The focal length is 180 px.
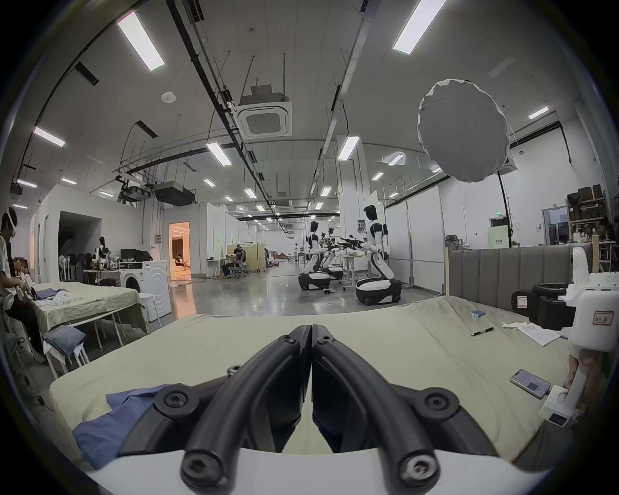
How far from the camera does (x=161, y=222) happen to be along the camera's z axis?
239.68 inches

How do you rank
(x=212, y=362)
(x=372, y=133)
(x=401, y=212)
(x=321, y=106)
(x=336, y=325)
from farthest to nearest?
(x=372, y=133)
(x=321, y=106)
(x=401, y=212)
(x=336, y=325)
(x=212, y=362)

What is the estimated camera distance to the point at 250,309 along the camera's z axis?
113.80 inches

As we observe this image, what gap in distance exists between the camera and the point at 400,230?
3.762 metres

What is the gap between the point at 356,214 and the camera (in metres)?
6.335

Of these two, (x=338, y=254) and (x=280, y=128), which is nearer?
(x=280, y=128)

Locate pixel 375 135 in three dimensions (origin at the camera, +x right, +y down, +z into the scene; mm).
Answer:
(2540, -4419, 5968)

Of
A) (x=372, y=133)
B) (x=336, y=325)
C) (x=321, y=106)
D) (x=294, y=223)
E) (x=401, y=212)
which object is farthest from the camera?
(x=294, y=223)

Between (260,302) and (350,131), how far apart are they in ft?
21.152

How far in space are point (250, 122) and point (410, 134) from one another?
6143mm

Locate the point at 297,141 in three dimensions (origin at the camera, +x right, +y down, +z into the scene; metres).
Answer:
(-0.500, -4.197, 6.420)

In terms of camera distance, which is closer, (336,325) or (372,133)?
(336,325)

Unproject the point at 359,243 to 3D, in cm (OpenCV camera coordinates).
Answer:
(71.1, -6.9, 257.2)

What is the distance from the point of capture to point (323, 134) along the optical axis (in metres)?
6.025

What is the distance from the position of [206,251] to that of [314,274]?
192.25 inches

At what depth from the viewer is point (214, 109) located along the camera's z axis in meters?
3.724

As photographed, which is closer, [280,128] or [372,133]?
[280,128]

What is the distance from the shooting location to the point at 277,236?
27.999 feet

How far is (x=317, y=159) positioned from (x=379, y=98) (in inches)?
152.60

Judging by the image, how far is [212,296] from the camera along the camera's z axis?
3816 millimetres

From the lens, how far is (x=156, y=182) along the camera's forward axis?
17.259ft

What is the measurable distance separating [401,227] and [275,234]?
238.49 inches

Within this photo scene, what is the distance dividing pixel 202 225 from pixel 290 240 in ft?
13.064
